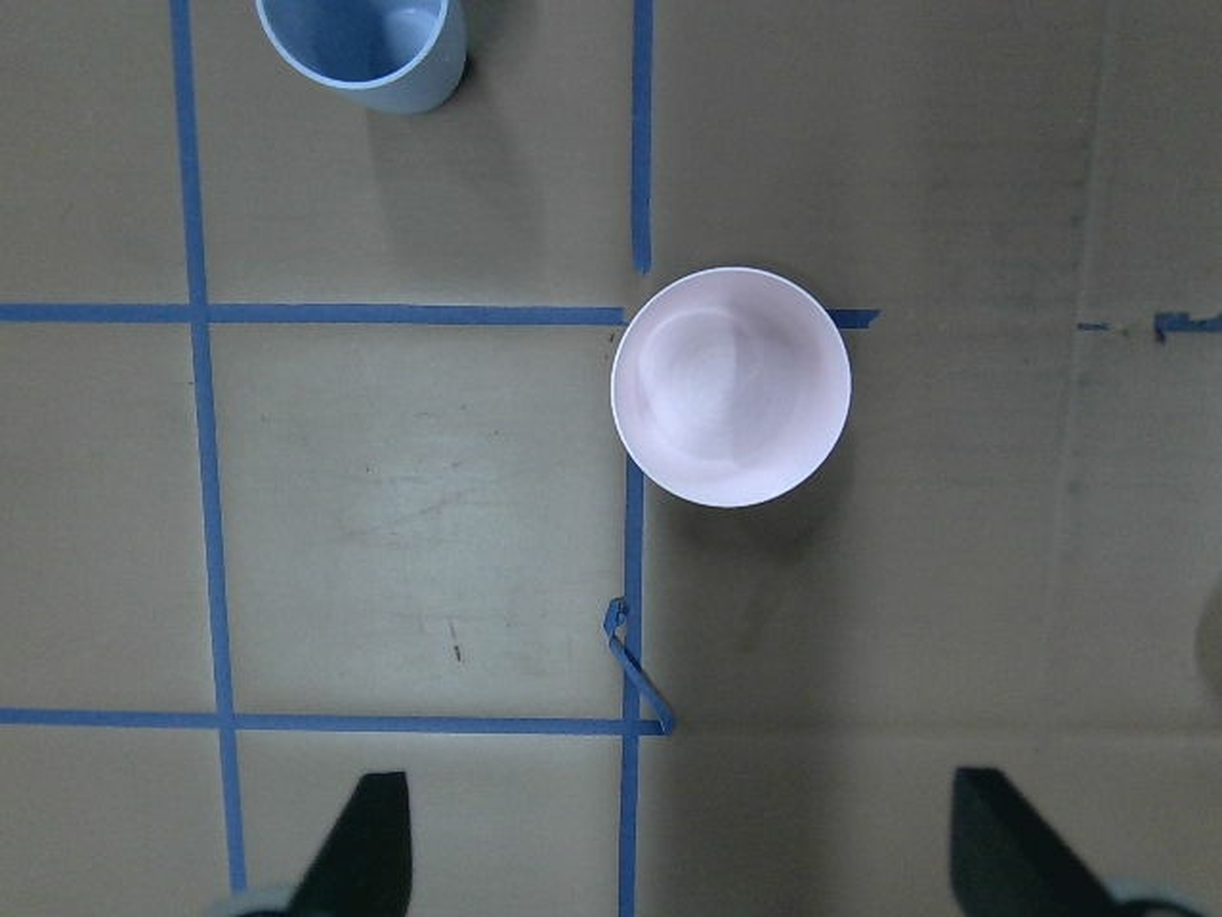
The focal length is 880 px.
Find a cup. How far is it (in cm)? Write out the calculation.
Pixel: (732, 383)
Opposite edges: (611, 387), (850, 387)
Apparent size = 850 - 611 = 239 px
Physical size ≈ 11.9 cm
Depth = focal length × physical size / apparent size = 880 × 11.9 / 239 = 43.8 cm
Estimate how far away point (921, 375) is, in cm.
48.3
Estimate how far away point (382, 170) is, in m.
0.468
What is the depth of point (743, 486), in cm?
46.1
